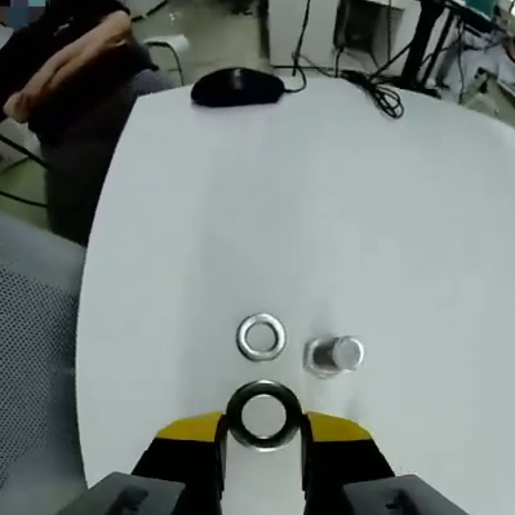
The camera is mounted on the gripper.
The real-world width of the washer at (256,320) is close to 1.4 in.
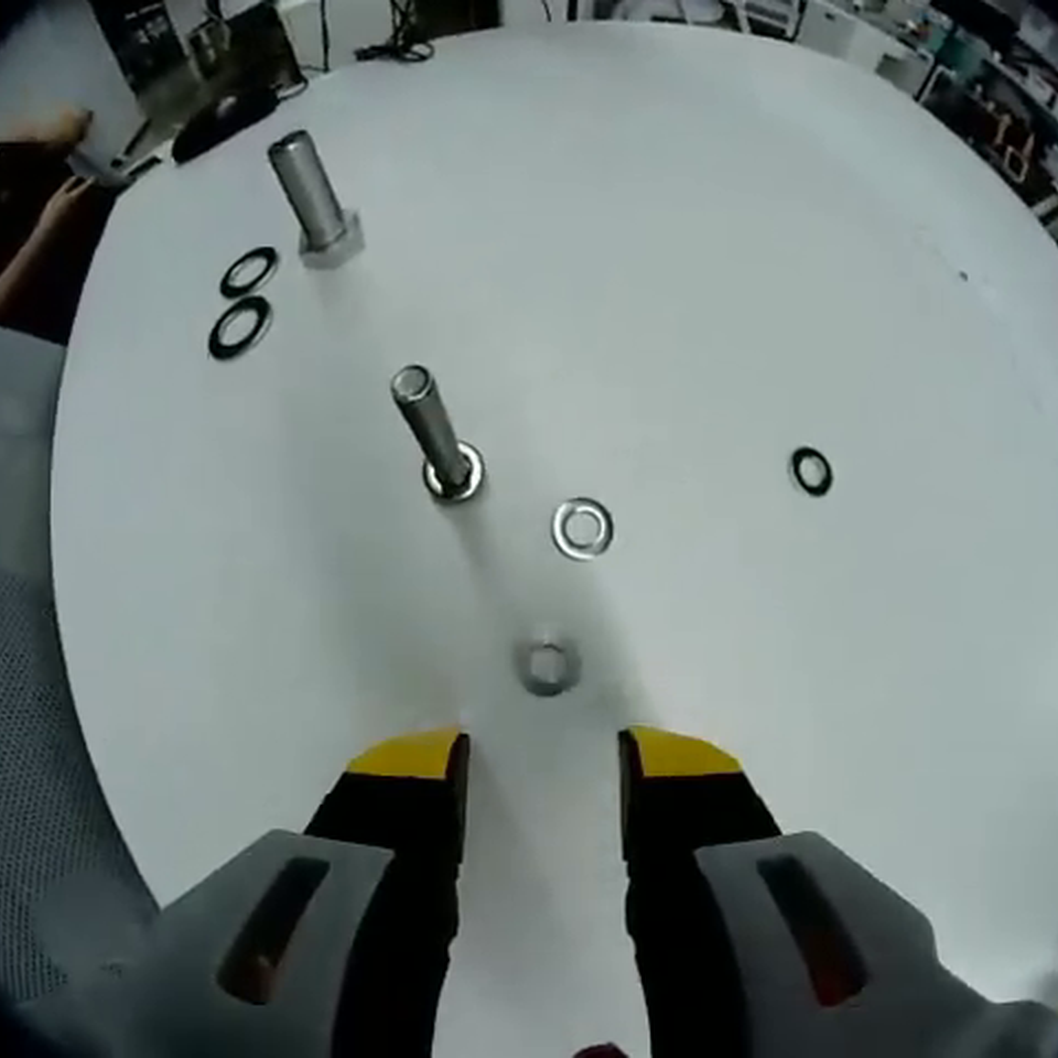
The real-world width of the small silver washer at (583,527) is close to 0.8 in.
